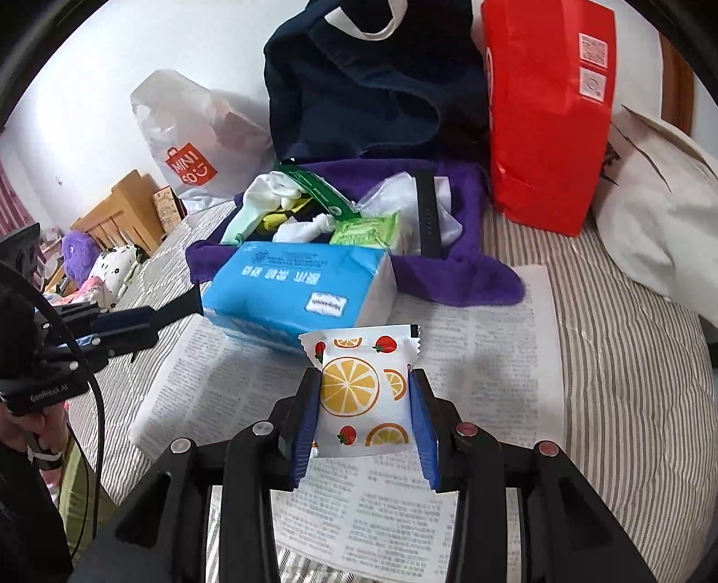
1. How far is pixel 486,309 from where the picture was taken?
Measured from the camera, pixel 486,309 is 21.9 cm away.
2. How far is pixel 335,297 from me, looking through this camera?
Pixel 335,297 appears at a camera distance of 18.6 cm.
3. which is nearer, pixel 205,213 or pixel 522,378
Of pixel 205,213 and pixel 522,378, the lower depth value goes to pixel 522,378.
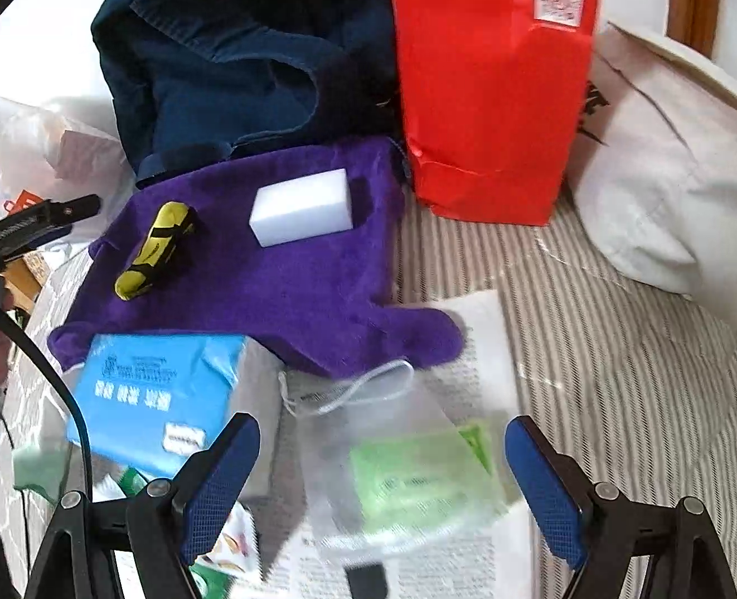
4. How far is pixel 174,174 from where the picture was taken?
Measured from the camera, pixel 174,174 is 33.7 cm away.
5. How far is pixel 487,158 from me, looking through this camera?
Pixel 487,158 appears at a camera distance of 21.1 cm.
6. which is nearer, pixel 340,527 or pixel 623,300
Of pixel 340,527 and pixel 623,300, the lower depth value goes to pixel 340,527.
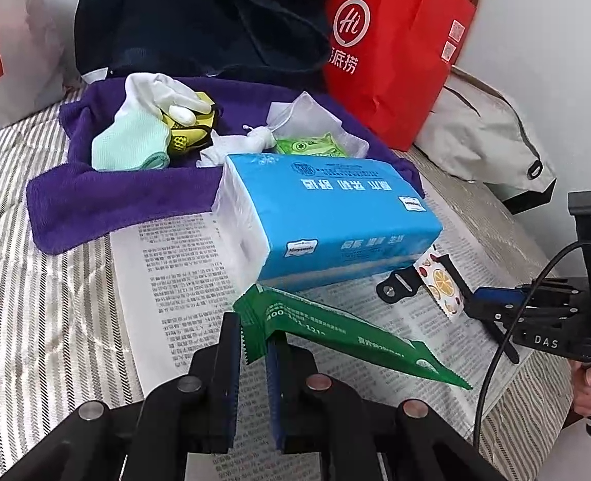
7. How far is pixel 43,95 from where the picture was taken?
Measured from the camera, pixel 43,95 is 26.6 cm away.
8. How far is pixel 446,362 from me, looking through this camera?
Pixel 446,362 appears at a camera distance of 20.7 cm.
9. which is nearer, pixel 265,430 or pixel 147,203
Of pixel 265,430 and pixel 147,203, the lower depth value goes to pixel 265,430.
